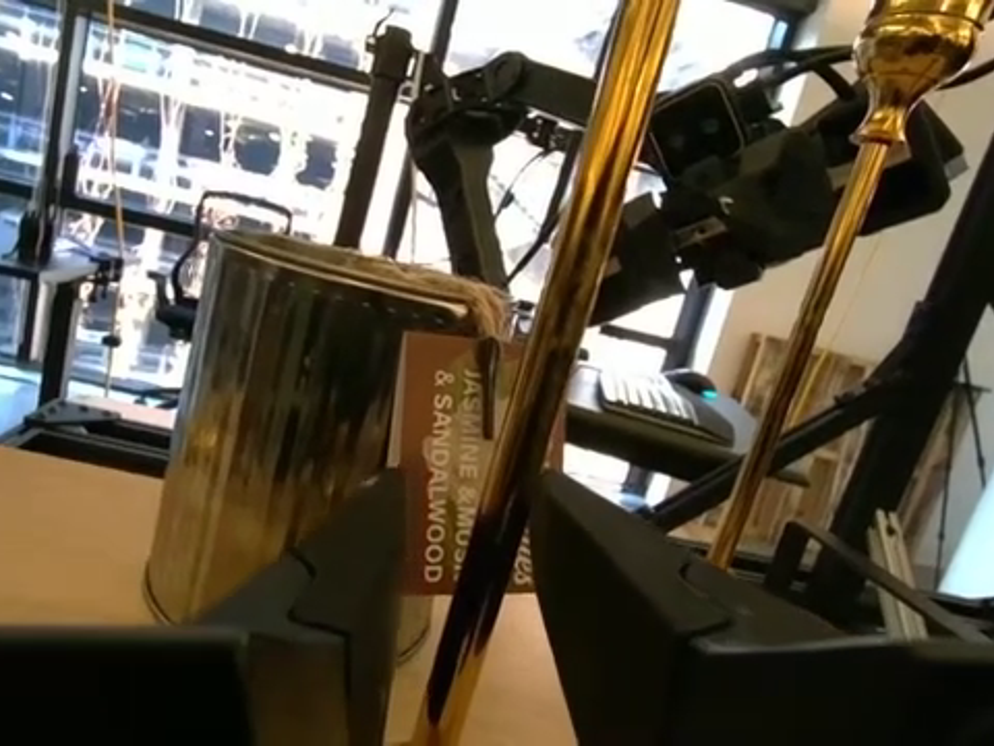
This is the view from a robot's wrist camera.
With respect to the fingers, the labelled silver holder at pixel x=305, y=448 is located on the left.
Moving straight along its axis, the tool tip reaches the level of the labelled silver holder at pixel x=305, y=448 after 25 millimetres.
